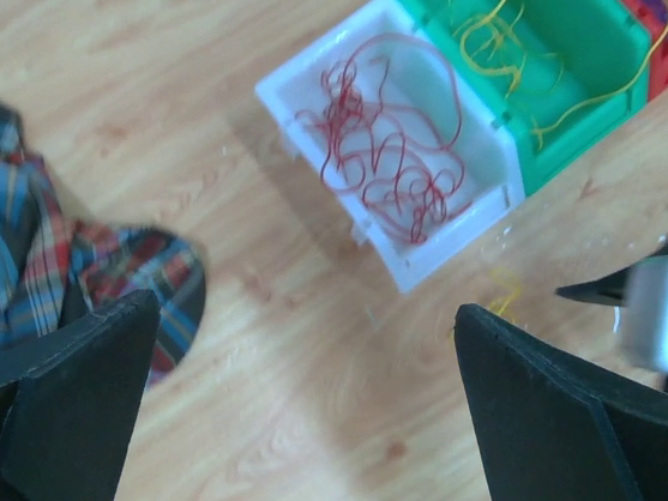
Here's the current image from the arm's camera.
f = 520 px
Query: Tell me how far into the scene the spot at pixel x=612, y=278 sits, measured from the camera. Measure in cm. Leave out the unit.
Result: 29.8
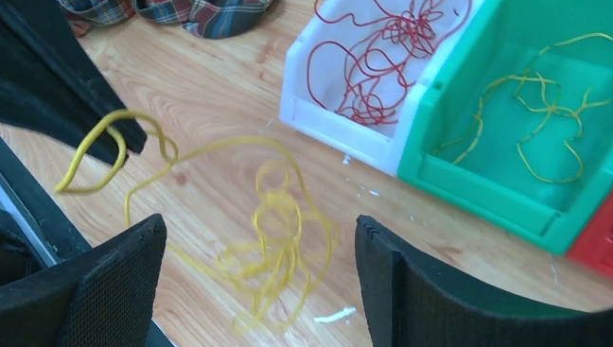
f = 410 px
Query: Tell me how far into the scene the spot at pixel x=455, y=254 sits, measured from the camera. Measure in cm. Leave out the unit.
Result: 32.0
